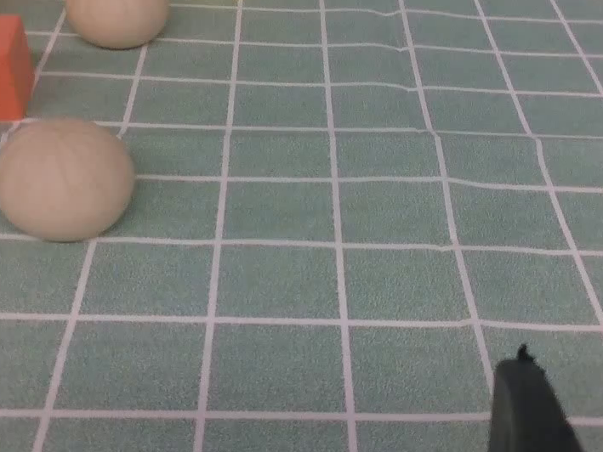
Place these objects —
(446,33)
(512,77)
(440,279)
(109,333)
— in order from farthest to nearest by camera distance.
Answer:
1. (446,33)
2. (512,77)
3. (440,279)
4. (109,333)

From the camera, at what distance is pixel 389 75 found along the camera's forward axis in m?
0.398

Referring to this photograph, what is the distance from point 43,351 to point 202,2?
25.5cm

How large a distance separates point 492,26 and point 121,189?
0.828 ft

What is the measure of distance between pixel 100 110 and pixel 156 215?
3.16 inches

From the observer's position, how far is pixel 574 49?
0.426 meters

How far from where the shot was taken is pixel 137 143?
1.128 feet

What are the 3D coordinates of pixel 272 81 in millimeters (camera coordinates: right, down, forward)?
(-15, -73, 388)

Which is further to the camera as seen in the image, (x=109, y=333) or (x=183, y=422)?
(x=109, y=333)

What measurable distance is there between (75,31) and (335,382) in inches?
10.17

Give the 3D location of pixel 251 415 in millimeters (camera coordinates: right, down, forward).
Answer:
(-16, 60, 243)

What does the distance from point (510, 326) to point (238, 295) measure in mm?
98

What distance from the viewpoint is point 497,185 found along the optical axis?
33.4cm

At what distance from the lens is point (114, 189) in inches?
11.36

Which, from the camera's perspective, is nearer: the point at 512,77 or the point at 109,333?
the point at 109,333

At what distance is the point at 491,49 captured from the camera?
0.421 metres

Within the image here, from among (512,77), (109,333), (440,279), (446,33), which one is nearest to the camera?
(109,333)

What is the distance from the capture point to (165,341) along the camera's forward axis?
263mm

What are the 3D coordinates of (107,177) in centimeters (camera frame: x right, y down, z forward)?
(-7.2, -1.8, 28.6)

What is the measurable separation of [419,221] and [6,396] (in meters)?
0.168

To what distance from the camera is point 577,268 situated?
0.983 feet

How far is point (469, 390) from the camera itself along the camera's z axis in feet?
0.833

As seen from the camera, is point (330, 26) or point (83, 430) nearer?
point (83, 430)
